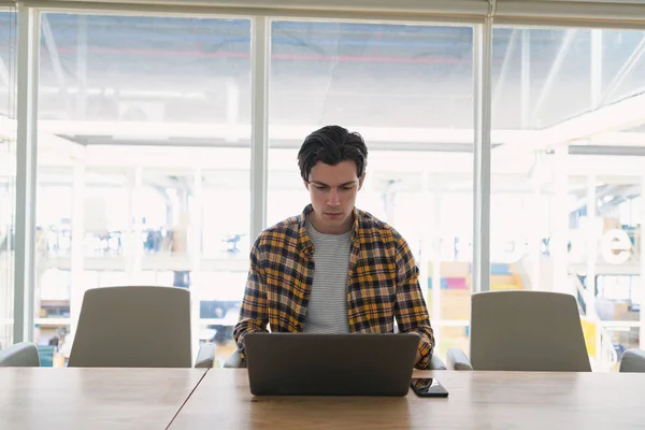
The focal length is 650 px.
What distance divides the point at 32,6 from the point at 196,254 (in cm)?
165

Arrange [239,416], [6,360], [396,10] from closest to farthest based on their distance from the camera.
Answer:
[239,416] → [6,360] → [396,10]

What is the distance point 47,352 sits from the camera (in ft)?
12.2

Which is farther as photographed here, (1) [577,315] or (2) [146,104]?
(2) [146,104]

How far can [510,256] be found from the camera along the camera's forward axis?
387 centimetres

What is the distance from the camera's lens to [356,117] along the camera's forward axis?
387 cm

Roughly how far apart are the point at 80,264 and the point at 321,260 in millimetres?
2033

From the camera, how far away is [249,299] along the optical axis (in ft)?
7.34

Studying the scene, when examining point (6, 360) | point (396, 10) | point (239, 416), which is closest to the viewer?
point (239, 416)

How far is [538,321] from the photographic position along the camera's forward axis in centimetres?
255

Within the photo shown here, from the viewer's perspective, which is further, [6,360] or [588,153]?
[588,153]

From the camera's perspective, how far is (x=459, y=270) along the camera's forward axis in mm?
3879

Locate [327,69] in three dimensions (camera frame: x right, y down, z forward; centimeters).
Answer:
(3, -86, 383)

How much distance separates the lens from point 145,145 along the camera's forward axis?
3812 millimetres

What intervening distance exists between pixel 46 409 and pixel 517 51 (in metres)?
3.29

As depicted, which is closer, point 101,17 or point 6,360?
point 6,360

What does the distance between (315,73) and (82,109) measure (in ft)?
4.52

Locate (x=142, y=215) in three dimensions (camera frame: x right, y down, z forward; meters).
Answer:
(-1.06, 0.00, 3.79)

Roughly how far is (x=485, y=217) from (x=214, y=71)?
1.79m

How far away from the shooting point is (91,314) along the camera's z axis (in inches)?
100.0

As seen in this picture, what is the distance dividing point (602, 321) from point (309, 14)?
99.3 inches

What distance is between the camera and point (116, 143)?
3.79 m

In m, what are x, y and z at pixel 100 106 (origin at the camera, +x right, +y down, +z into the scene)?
(-1.30, -0.63, 3.78)
